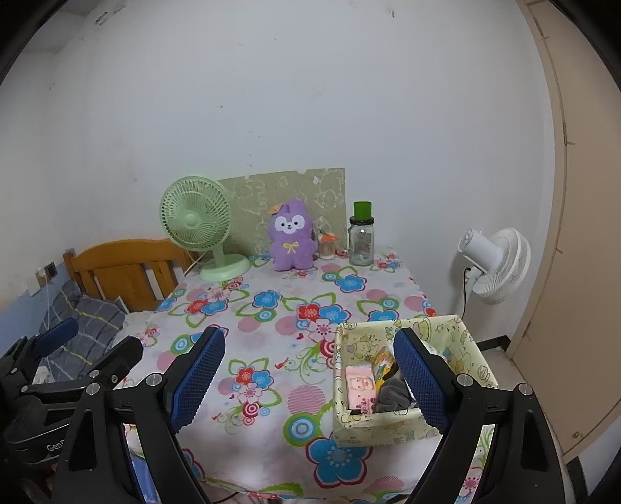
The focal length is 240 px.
Question: If a laser dot intended for the purple plush toy fell on the green desk fan, would the dot be off to the right or left of where it should be?
Answer: left

Question: To move the green desk fan farther from the frame's centre, would a left or right pan of the camera help?
Answer: right

